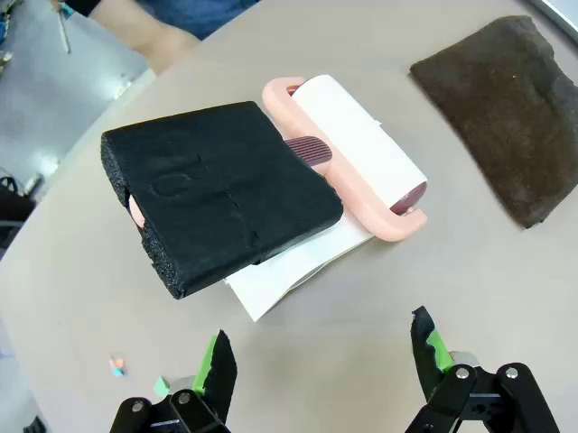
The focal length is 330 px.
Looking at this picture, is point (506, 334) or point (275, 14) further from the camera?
point (275, 14)

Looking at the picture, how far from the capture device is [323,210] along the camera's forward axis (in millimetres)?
145

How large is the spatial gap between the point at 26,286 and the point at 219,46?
0.351m

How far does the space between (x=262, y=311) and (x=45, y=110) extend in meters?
1.561

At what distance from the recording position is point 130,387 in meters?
0.250

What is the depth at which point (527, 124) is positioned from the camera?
0.215m

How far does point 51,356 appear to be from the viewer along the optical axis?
27.3 centimetres

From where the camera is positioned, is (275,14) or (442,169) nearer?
(442,169)

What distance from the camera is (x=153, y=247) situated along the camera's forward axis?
4.31 inches

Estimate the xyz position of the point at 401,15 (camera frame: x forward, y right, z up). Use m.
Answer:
(0.265, 0.111, 0.202)

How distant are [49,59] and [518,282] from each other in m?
1.600

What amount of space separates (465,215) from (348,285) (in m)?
0.105

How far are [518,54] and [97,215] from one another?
0.436 m

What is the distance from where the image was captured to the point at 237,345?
0.240 m

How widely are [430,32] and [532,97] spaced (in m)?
0.113

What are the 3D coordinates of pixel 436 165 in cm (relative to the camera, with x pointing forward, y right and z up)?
(23.6, 11.5, 4.4)

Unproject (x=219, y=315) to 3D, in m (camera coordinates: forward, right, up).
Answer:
(0.247, -0.054, -0.074)

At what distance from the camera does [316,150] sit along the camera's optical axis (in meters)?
0.179

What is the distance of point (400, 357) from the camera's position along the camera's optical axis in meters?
0.216

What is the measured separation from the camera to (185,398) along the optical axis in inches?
3.32

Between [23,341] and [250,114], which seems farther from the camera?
[23,341]

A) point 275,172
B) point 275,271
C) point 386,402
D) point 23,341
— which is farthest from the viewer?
point 23,341

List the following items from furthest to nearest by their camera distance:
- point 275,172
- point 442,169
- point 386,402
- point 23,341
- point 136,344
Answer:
1. point 23,341
2. point 136,344
3. point 442,169
4. point 386,402
5. point 275,172
